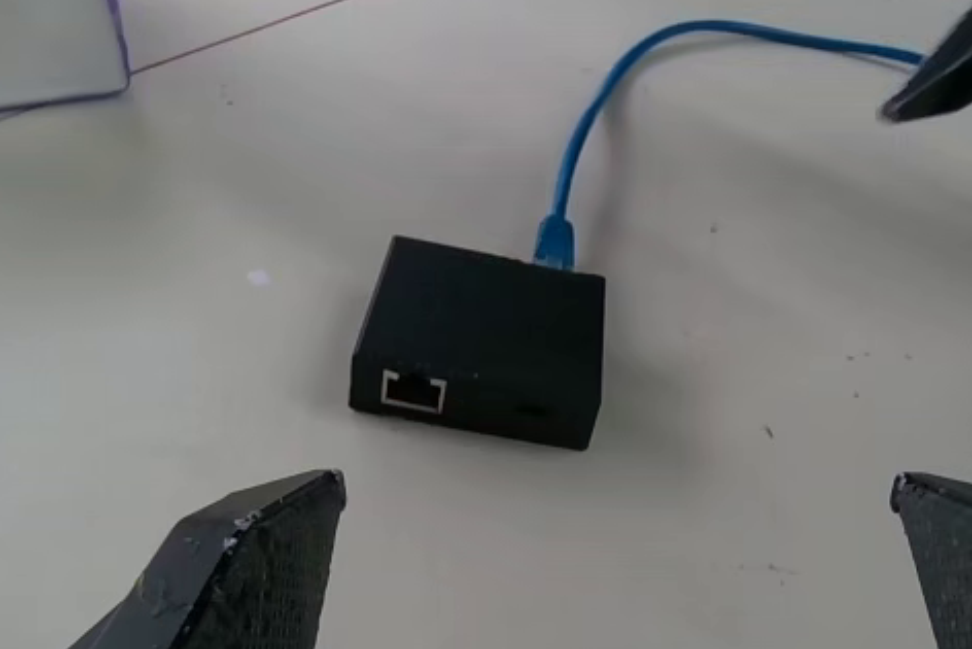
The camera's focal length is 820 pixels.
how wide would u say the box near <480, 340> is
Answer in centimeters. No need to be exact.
About 5 cm.
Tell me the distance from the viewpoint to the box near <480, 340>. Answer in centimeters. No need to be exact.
Around 18 cm.
